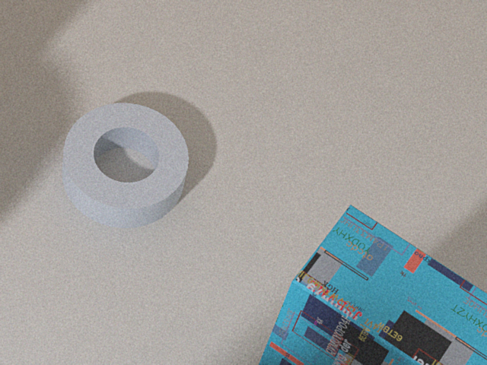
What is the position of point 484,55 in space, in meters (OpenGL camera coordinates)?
(0.134, 0.070, -0.746)

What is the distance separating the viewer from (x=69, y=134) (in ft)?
2.150

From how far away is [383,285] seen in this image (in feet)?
1.516

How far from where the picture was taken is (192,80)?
0.707 metres

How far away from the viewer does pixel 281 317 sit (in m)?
0.480

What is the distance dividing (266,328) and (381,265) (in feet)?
0.593

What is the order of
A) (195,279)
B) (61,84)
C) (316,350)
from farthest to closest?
(61,84) > (195,279) > (316,350)

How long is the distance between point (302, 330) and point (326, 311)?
2.2cm

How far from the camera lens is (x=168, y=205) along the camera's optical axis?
65.6 centimetres

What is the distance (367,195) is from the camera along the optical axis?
687mm

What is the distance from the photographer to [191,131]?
69.0cm

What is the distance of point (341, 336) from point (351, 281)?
0.020 meters

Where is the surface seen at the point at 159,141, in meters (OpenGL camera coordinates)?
(-0.041, 0.020, -0.661)

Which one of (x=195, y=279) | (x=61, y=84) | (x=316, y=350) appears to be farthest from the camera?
(x=61, y=84)

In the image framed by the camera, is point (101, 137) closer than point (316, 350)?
No

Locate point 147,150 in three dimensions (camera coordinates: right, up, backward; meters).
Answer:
(-0.048, 0.016, -0.673)

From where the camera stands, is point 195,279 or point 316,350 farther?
point 195,279

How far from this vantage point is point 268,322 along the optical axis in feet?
2.100

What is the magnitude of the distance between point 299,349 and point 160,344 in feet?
0.490

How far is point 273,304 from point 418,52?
18.1 cm

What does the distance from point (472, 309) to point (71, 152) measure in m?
0.255

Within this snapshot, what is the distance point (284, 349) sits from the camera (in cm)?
49.6
